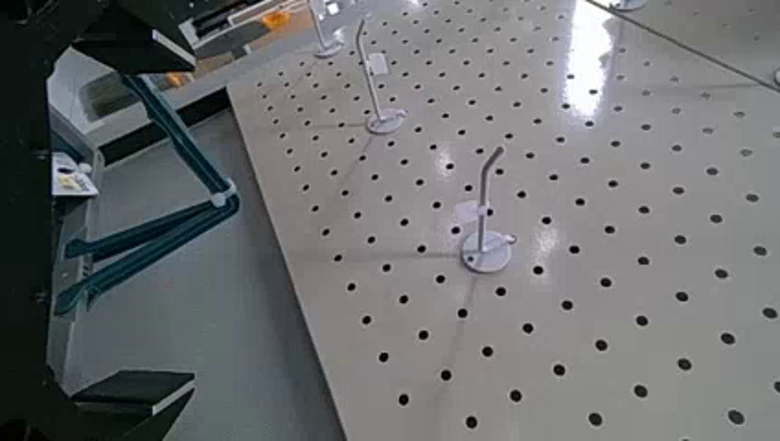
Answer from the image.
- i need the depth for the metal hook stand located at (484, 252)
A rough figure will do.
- 276 mm
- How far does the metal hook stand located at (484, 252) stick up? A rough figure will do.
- 89 mm
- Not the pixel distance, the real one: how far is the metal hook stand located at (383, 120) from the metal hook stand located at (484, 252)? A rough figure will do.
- 176 mm
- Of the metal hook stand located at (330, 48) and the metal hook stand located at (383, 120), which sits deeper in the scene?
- The metal hook stand located at (330, 48)
